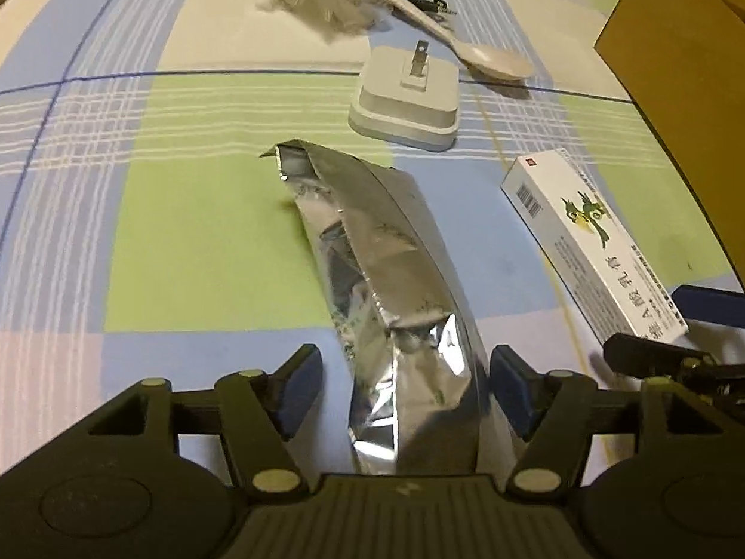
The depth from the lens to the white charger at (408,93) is 9.4in.
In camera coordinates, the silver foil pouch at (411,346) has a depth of 4.7in.
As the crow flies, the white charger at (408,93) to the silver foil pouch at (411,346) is 6.4in.
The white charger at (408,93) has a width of 2.2in.
